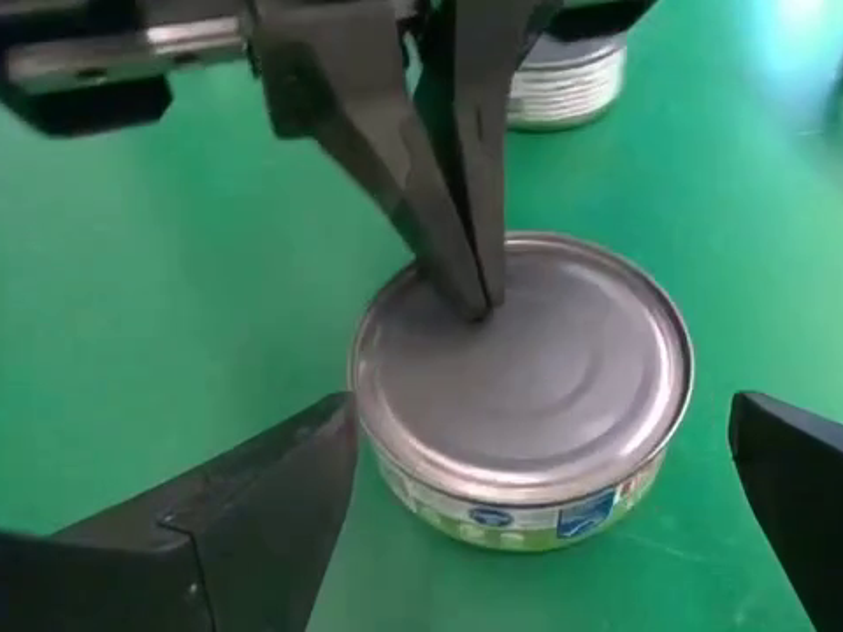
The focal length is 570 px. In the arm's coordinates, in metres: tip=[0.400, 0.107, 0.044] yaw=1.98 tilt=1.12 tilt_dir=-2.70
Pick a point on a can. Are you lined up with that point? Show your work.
Can: pixel (522, 390)
Going straight down, the gripper lands at: (545, 465)
Error right in the picture ≈ -0.004 m
Error up in the picture ≈ 0.020 m
Picture right, in the arm's axes = (cos(yaw), sin(yaw)) = (cos(1.98), sin(1.98)) = (-0.398, 0.917)
Picture up, in the arm's axes = (-sin(yaw), cos(yaw)) = (-0.917, -0.398)
Move = error right × picture right + error up × picture up = -0.004 × (-0.398, 0.917) + 0.020 × (-0.917, -0.398) = (-0.017, -0.012) m
New position = tip + move = (0.400, 0.107) + (-0.017, -0.012) = (0.383, 0.095) m
Distance to move = √((-0.017)² + (-0.012)²) = 0.021 m
Lined up (within 0.02 m)? 0.021 ≥ 0.02, so no
